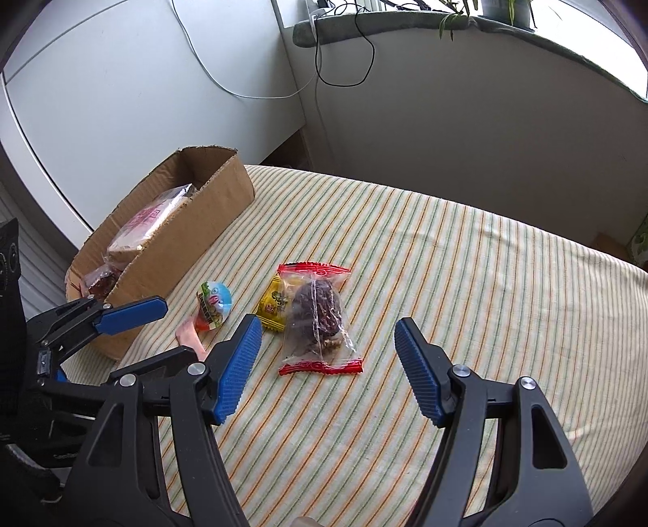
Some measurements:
please estimate depth for the round colourful jelly cup @ x=214, y=305
(in inches) No need to be exact.
=> The depth is 7 in.
Find the depth of the surface at x=258, y=277. (in inches) No need to be exact.
=> Its depth is about 8 in.
which is deeper the yellow candy packet @ x=273, y=305 or the dark cake @ x=318, y=320
=> It's the yellow candy packet.
Range to the cardboard box @ x=182, y=259? (in inches) No need to be exact.
=> I'd estimate 9 in.
